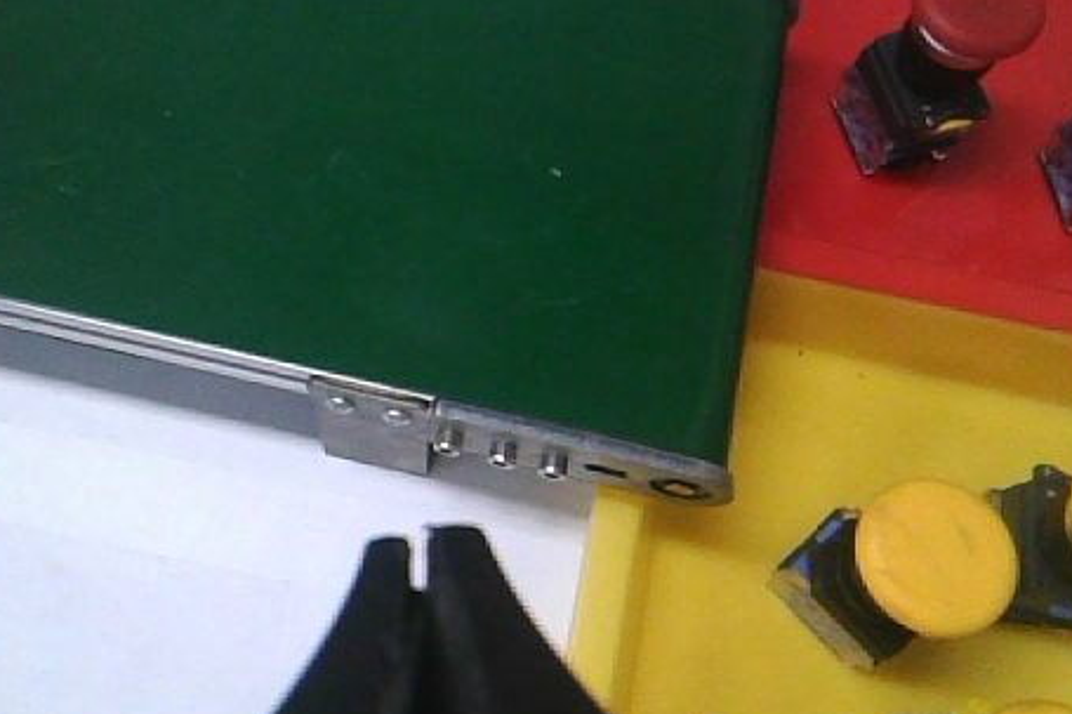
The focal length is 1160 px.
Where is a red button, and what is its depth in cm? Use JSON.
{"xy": [978, 5], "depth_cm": 33.8}
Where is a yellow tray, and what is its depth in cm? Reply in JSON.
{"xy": [870, 392], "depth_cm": 37.3}
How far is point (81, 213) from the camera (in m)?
0.320
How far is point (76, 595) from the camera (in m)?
0.351
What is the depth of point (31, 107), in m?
0.332
